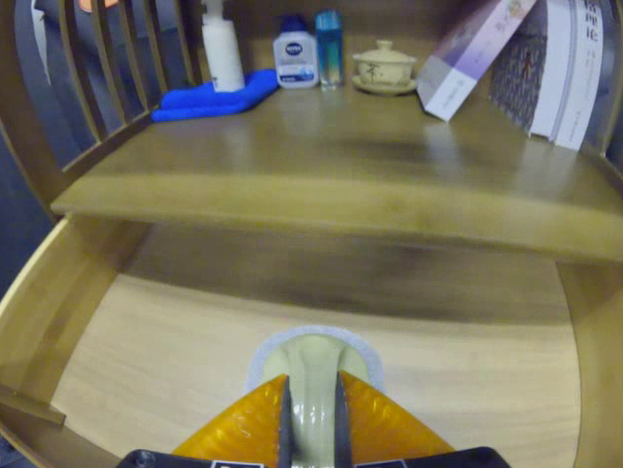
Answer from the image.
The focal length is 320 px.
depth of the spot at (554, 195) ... 0.191 m
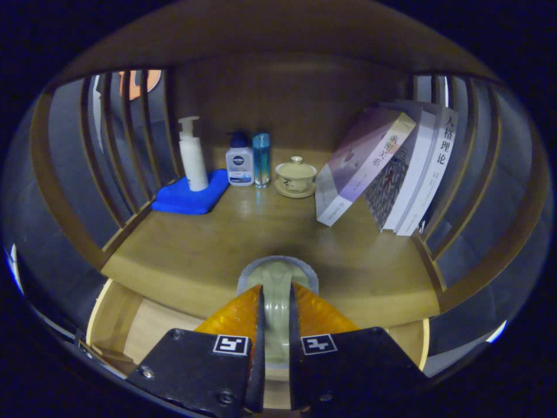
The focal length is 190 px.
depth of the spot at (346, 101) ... 0.292 m
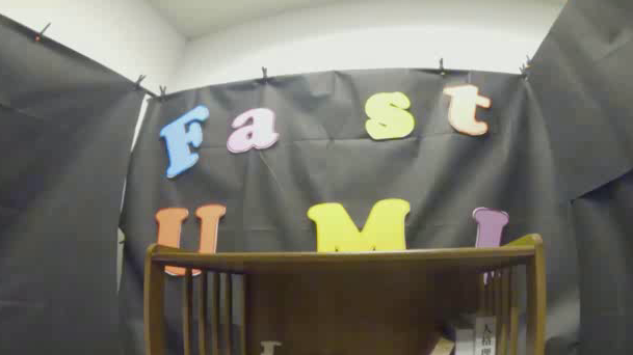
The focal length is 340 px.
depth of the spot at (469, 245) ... 0.980 m
